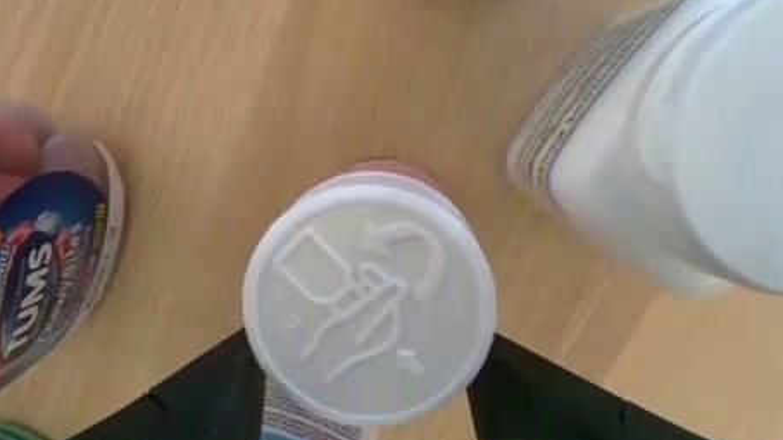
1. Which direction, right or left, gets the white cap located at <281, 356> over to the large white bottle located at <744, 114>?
Right.
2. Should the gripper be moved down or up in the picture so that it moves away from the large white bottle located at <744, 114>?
Down.
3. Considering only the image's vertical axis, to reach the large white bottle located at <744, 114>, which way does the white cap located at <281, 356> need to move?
Up.
